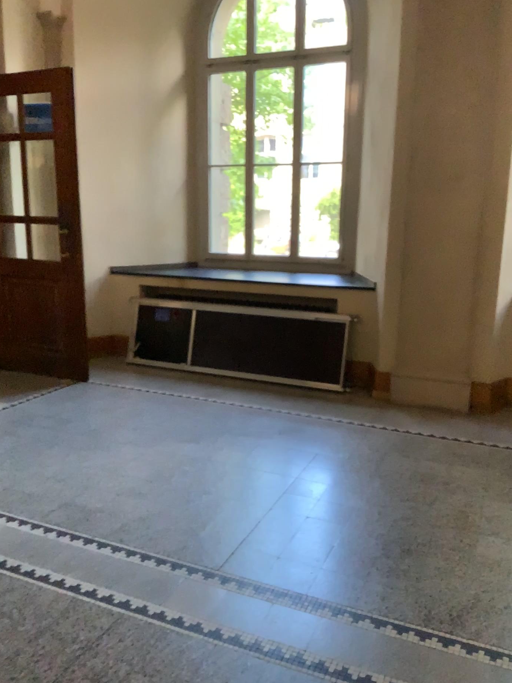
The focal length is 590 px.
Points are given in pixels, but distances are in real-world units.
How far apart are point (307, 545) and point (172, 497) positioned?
82 cm

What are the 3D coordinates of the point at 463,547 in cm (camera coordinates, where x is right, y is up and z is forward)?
(95, -95, 274)

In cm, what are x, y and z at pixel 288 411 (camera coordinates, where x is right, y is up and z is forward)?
(25, -54, 458)

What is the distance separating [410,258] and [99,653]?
3.53 metres

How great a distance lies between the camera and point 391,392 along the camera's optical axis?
486 centimetres

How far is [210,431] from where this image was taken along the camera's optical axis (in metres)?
4.15

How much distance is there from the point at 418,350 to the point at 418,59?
2.18m

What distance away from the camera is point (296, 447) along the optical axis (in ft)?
12.7

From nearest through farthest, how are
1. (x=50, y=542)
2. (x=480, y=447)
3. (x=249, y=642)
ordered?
(x=249, y=642), (x=50, y=542), (x=480, y=447)

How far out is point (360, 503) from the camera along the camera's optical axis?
315 centimetres

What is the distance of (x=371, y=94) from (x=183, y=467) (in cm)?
331

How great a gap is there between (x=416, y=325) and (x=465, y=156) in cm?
131

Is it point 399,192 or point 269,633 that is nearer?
point 269,633

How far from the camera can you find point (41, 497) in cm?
316

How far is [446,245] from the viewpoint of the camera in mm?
4501

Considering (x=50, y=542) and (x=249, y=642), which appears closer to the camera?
(x=249, y=642)

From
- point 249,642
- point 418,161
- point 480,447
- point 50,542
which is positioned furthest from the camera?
point 418,161

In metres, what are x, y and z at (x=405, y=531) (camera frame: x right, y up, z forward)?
(0.72, -0.92, 2.88)

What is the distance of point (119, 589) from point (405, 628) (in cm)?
112

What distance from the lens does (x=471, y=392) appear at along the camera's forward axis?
4674 mm

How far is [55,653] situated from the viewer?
2.07 m

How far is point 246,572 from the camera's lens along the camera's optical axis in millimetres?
2541

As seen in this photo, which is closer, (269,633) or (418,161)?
(269,633)
